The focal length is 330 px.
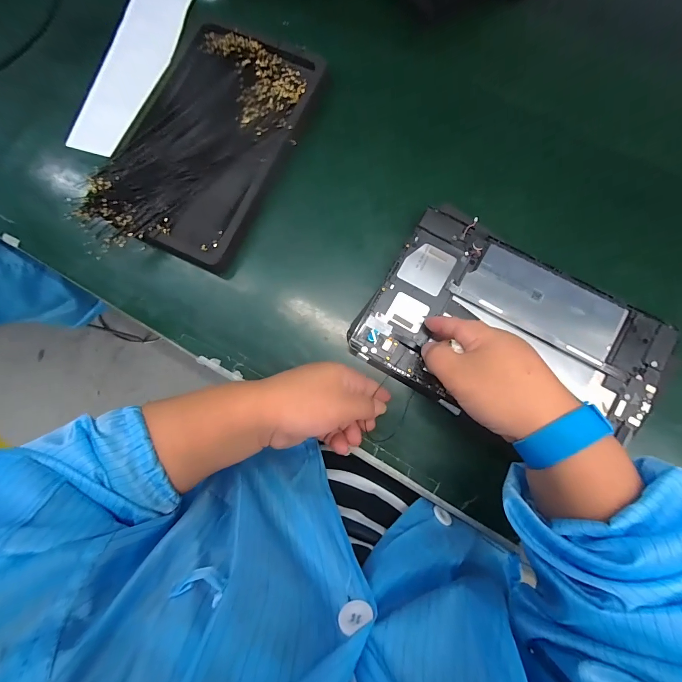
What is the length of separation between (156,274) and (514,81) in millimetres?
408

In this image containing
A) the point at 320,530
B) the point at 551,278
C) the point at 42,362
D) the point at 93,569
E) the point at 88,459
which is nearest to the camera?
the point at 93,569

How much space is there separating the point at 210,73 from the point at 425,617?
500 millimetres

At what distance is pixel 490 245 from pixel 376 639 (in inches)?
11.78

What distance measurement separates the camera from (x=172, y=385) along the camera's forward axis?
3.899 feet

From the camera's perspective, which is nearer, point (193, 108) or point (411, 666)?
point (411, 666)

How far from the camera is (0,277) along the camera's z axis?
56.5 centimetres

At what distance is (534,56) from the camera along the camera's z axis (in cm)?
34.2

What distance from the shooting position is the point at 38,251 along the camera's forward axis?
0.352m

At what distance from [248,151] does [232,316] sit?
0.168 metres

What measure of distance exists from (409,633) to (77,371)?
121.7 centimetres

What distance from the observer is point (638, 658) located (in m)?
0.167

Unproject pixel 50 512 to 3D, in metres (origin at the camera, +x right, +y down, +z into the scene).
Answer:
(-0.154, 0.091, 0.177)

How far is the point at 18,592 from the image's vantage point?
14.0cm

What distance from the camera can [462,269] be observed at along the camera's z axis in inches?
11.87

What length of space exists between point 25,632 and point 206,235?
29.3 cm

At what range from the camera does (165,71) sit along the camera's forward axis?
35.7cm

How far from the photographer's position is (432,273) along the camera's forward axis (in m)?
0.303

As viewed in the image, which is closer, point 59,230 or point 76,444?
point 76,444

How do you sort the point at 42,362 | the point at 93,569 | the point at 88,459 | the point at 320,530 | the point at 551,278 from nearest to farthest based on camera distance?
1. the point at 93,569
2. the point at 88,459
3. the point at 320,530
4. the point at 551,278
5. the point at 42,362

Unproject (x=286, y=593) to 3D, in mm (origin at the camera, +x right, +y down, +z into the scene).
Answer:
(-31, 143, 189)

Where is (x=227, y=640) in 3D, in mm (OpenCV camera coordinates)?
(-51, 135, 150)

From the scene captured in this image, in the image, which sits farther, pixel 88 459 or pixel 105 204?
pixel 105 204
